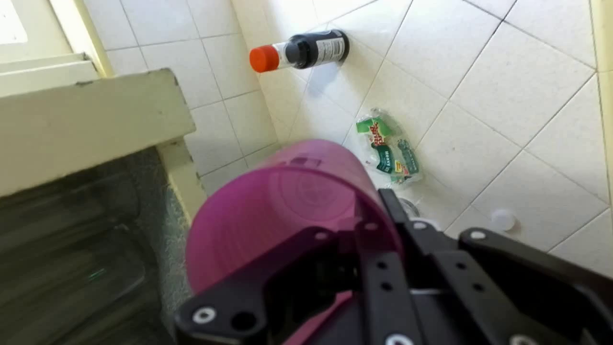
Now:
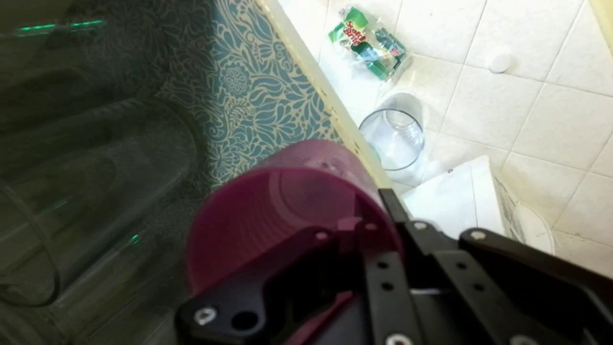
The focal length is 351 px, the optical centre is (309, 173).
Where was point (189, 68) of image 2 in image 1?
[153, 220]
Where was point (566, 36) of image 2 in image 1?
[575, 230]
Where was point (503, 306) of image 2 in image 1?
on the gripper
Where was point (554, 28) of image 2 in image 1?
[566, 217]
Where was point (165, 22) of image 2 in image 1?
[142, 186]
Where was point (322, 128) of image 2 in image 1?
hidden
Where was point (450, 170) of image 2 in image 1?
hidden
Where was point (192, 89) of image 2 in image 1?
[154, 232]
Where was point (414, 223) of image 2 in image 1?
on the gripper
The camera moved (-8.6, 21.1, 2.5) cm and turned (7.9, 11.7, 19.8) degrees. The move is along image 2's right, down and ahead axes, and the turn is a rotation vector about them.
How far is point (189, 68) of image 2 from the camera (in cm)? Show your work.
Match in image 1: (153, 220)
Lens distortion: small
Without the rotation = (153, 220) rotated by (-7.9, -11.7, -19.8) degrees = (89, 351)
Parallax in y = 351 − 68 = 283 px
Pixels from centre = 351 − 173 = 178 px
Depth = (focal length × move down − pixels from centre × move ahead) / parallax = (351 × 21.1 − 178 × 2.5) / 283 = (7406.1 − 445) / 283 = 6961.1 / 283 = 24.6 cm
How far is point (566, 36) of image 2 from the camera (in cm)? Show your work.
Match in image 1: (575, 230)
Lens distortion: small
Without the rotation = (575, 230) rotated by (-7.9, -11.7, -19.8) degrees = (490, 197)
Parallax in y = 197 − 36 = 161 px
Pixels from centre = 197 − 173 = 24 px
Depth = (focal length × move down − pixels from centre × move ahead) / parallax = (351 × 21.1 − 24 × 2.5) / 161 = (7406.1 − 60) / 161 = 7346.1 / 161 = 45.6 cm
